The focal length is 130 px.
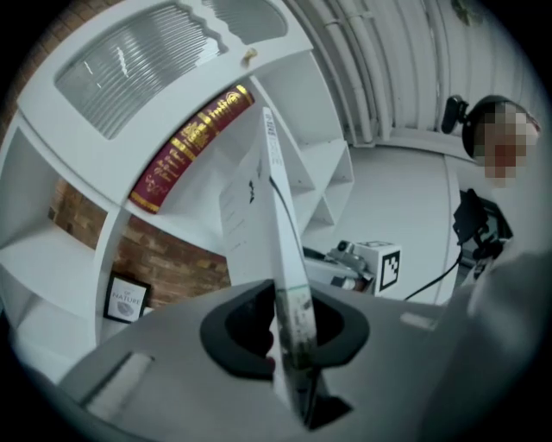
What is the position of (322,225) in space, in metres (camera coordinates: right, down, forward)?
(0.247, 0.054, 0.689)

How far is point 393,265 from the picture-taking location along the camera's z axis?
14.0 centimetres

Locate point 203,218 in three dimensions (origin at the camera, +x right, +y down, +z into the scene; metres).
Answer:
(-0.265, 0.011, 0.432)

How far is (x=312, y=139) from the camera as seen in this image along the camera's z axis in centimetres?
61.3

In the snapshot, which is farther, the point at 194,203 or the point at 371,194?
the point at 371,194

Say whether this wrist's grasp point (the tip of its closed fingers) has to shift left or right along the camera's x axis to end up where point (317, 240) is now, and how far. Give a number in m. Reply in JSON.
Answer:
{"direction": "right", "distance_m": 0.208}

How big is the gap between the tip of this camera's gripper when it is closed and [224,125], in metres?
0.248

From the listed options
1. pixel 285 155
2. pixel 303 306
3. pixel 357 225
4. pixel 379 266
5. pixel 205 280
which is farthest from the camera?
pixel 357 225

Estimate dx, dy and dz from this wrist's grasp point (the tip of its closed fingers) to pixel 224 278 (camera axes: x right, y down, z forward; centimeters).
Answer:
(-29.3, 28.8, 53.3)

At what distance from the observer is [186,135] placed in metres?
0.156

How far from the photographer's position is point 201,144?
177mm

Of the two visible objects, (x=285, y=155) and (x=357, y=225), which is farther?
(x=357, y=225)

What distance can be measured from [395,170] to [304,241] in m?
0.886

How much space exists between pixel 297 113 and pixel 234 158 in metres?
0.375

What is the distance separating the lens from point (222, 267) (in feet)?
2.040

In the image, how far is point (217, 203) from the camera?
46.0cm

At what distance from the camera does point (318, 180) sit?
19.09 inches

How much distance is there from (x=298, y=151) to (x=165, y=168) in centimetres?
32.2

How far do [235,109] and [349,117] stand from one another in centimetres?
117.3

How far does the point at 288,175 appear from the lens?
0.477 metres

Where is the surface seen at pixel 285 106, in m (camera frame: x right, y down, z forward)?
(0.042, -0.516, 0.510)

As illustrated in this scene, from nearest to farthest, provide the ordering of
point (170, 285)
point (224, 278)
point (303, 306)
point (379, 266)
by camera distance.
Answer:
1. point (303, 306)
2. point (379, 266)
3. point (170, 285)
4. point (224, 278)

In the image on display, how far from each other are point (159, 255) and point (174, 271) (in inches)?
3.88

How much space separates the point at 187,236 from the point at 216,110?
0.728ft

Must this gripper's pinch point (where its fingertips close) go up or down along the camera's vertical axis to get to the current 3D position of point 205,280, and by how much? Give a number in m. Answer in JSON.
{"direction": "down", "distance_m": 0.268}

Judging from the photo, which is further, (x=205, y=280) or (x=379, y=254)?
(x=205, y=280)

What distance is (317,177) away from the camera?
1.625ft
